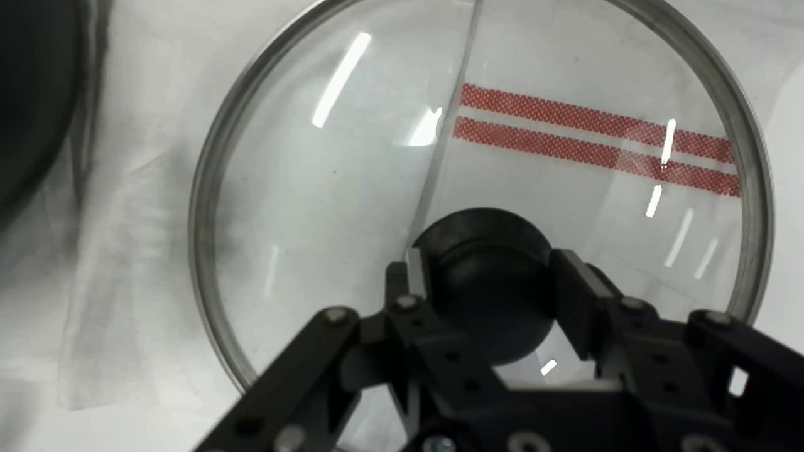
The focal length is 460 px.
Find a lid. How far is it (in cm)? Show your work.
Position in the image: (417, 110)
Endpoints: (192, 206), (758, 130)
Size in the image = √((758 − 192)² + (206 − 130)²) = 571 px
True size ≈ 23.7 cm
Distance from the camera = focal length × true size / size in the image = 460 × 23.7 / 571 = 19.1 cm
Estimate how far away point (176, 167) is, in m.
0.20
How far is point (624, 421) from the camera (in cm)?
8.9
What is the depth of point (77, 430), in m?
0.23
